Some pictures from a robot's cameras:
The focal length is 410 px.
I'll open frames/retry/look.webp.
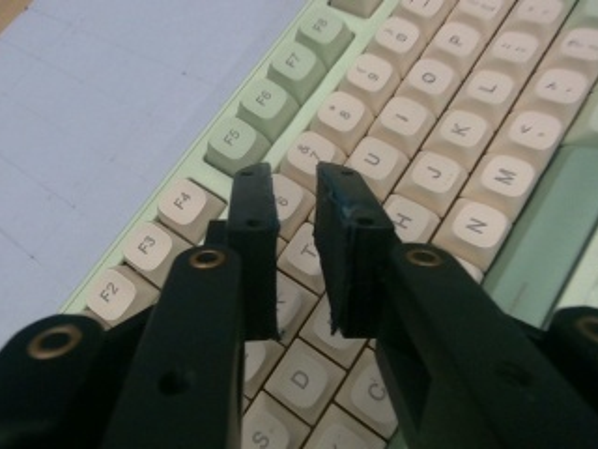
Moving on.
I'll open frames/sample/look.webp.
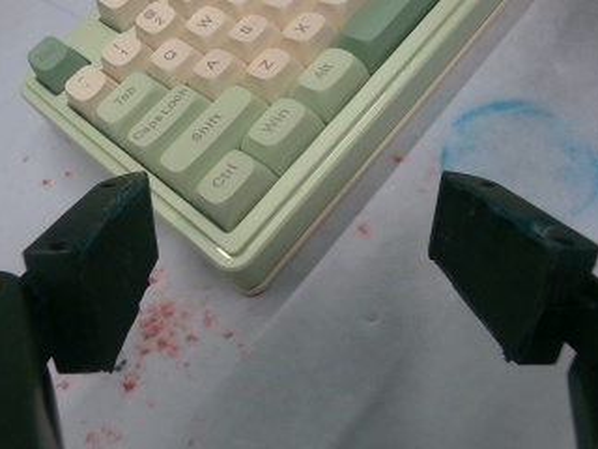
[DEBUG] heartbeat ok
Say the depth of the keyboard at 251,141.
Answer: 0.114 m
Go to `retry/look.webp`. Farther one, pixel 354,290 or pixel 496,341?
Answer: pixel 354,290
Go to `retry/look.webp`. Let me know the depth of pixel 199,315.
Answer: 0.060 m
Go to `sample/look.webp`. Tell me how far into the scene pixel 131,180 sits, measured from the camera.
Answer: 0.090 m
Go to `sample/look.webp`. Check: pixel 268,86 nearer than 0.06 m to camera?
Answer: no
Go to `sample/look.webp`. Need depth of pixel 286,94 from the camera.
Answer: 0.123 m
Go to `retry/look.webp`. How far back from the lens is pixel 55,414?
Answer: 0.045 m
